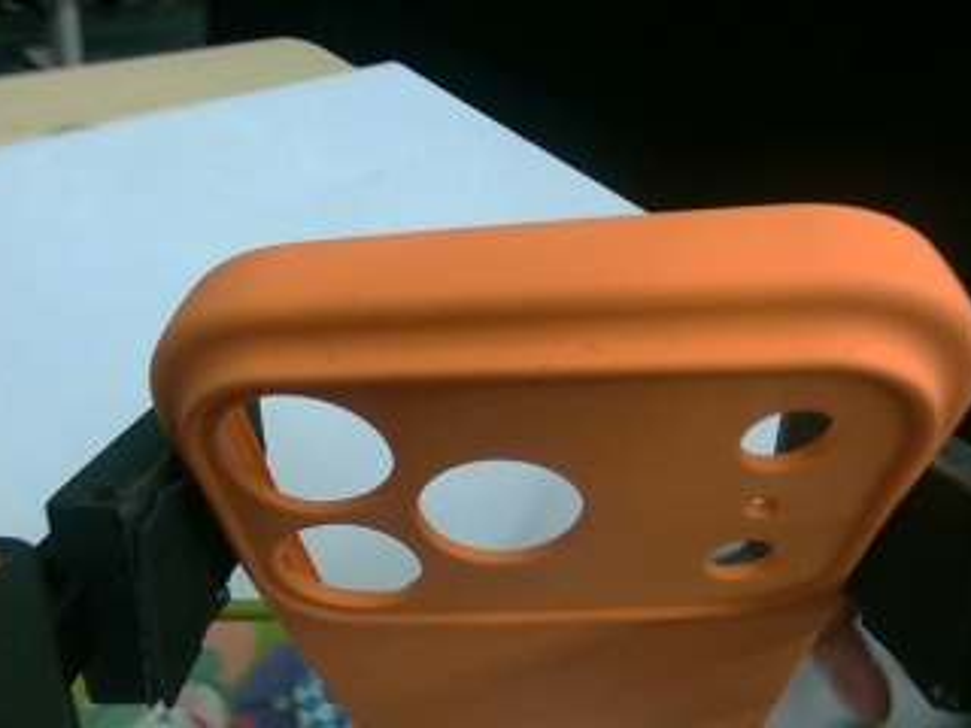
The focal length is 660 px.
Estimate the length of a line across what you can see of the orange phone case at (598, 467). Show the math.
Physical span ≈ 7.0 cm
Edges: (192, 467), (923, 467)
Span in pixels = 923 − 192 = 731 px
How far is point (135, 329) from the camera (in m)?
0.26
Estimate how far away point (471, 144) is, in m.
0.46
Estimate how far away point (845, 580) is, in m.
0.08
